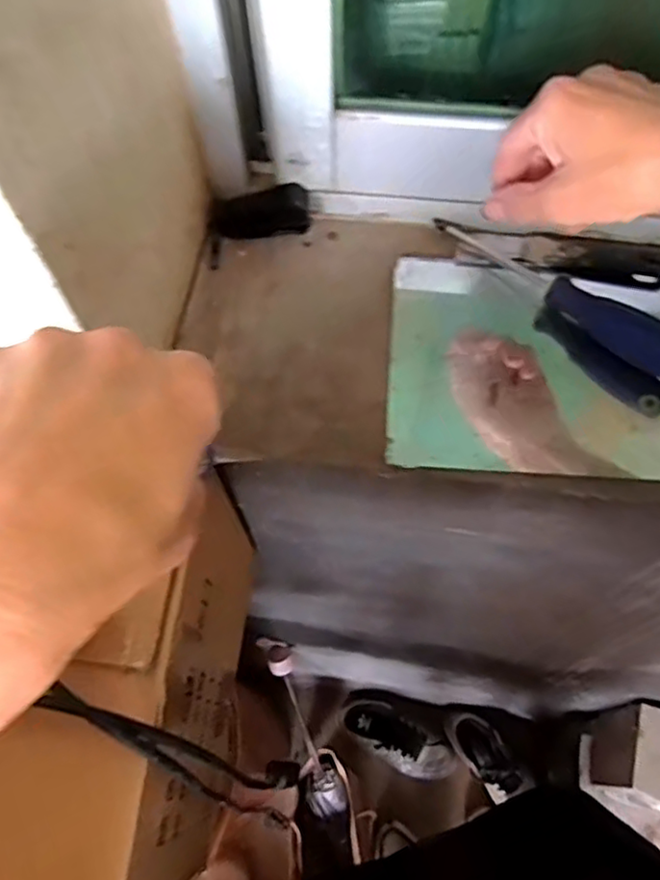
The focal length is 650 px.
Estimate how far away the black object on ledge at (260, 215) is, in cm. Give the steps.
Endpoints: (210, 218), (309, 207)
Real span ≈ 7.3 cm
Span in pixels = √((309 − 210)² + (218 − 207)²) = 100 px
Depth = focal length × real span / span in pixels = 650 × 7.3 / 100 = 47.5 cm
